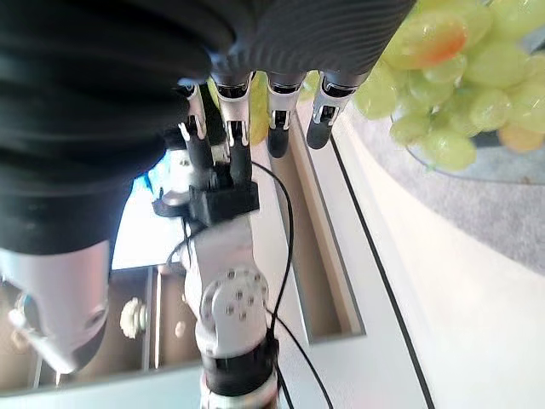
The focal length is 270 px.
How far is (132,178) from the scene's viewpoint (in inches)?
2.55

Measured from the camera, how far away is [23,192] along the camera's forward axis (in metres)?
0.052

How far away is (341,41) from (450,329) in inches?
55.99

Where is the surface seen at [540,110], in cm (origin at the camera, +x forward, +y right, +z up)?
(12.2, 12.9, 5.1)

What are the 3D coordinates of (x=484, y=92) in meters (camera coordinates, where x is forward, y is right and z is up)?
(0.128, 0.108, 0.061)

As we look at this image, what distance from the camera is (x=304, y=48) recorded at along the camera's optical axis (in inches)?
3.09

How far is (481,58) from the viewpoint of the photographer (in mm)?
123

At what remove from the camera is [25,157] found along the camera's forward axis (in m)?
0.049

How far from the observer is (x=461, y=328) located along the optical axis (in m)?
1.088

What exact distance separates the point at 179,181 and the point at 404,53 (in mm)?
156

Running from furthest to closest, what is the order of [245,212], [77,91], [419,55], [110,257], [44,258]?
[245,212], [419,55], [110,257], [44,258], [77,91]

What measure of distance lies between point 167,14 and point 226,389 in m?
0.247

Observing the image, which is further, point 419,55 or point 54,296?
point 419,55

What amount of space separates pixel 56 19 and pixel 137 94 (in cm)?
1.7

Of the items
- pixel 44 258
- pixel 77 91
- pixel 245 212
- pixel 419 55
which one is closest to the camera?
pixel 77 91

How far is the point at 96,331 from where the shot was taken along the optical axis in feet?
0.330

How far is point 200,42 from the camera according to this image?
5.7 cm

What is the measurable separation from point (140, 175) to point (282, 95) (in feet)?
0.250

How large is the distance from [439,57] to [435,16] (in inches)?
0.67

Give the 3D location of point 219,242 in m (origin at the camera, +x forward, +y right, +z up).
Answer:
(0.194, -0.030, -0.017)

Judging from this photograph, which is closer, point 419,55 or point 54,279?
point 54,279

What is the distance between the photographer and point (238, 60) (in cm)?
7.9
